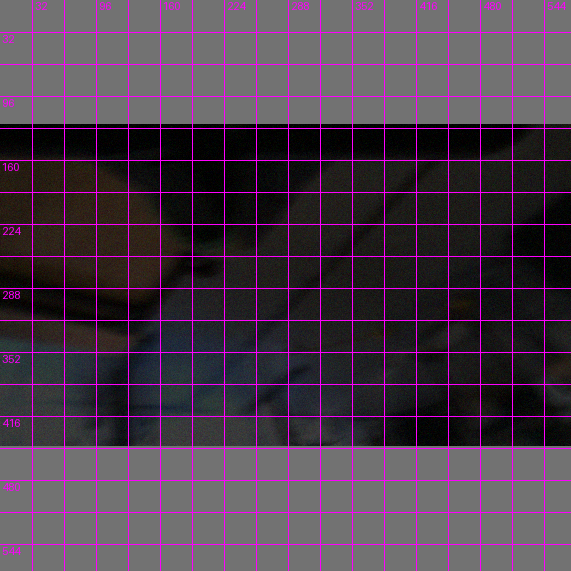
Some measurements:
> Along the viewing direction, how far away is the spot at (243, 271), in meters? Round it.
2.0 metres
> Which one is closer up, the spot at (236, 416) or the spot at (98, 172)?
the spot at (98, 172)
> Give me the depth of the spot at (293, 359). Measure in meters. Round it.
2.9 metres
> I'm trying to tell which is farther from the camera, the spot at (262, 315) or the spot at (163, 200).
the spot at (262, 315)
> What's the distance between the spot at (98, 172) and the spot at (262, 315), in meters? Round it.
1.9 metres
